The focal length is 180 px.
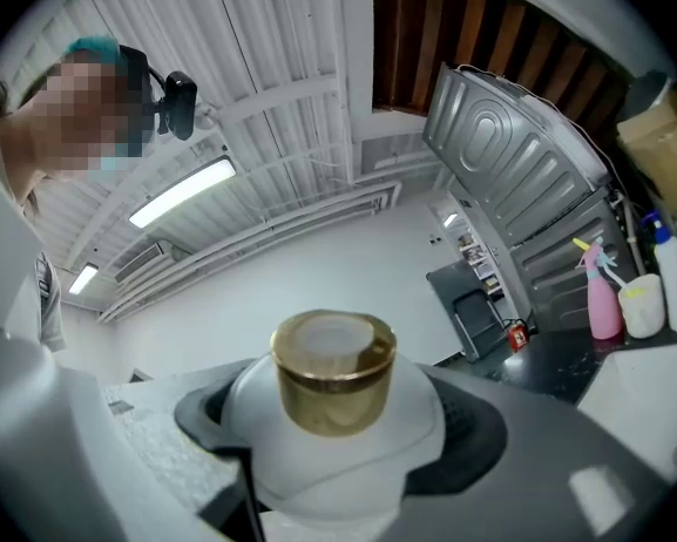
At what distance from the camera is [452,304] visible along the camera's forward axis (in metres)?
1.785

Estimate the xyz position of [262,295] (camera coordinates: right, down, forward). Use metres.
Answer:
(-1.012, 0.318, 2.224)

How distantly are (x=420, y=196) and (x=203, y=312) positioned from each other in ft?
12.504

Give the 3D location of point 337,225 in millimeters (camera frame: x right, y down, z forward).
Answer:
(-16, -648, 2493)

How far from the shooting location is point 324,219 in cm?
235.2

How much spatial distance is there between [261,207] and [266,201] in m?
0.123

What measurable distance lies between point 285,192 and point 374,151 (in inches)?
48.37

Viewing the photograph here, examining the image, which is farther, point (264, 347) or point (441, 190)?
point (441, 190)

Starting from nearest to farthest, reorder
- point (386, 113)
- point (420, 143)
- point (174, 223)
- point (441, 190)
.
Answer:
point (386, 113), point (174, 223), point (420, 143), point (441, 190)

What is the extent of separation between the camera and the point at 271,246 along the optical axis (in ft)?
8.062

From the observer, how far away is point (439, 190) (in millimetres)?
2634

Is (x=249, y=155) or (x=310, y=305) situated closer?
(x=249, y=155)

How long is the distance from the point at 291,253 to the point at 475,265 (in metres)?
5.022

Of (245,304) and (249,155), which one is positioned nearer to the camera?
(249,155)

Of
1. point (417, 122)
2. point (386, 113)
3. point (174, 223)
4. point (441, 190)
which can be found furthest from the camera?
point (441, 190)

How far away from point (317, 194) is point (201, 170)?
57.12 inches

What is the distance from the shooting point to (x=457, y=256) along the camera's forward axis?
223.1 centimetres

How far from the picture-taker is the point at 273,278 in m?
2.287

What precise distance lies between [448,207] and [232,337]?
147.82 inches

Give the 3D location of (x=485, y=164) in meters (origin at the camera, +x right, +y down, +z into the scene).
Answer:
(0.686, -0.499, 0.621)

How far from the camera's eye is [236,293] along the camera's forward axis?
2259 mm

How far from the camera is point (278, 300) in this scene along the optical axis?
85.98 inches

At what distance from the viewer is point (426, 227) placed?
2413 millimetres
